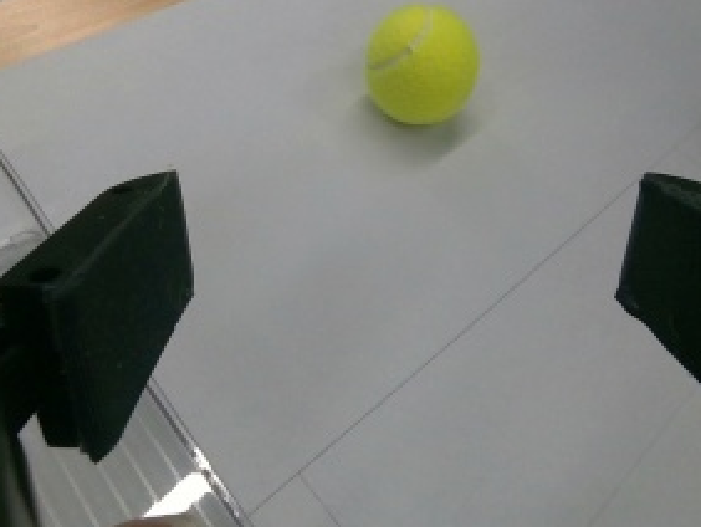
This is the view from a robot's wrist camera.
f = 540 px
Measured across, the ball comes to 6.2 cm.
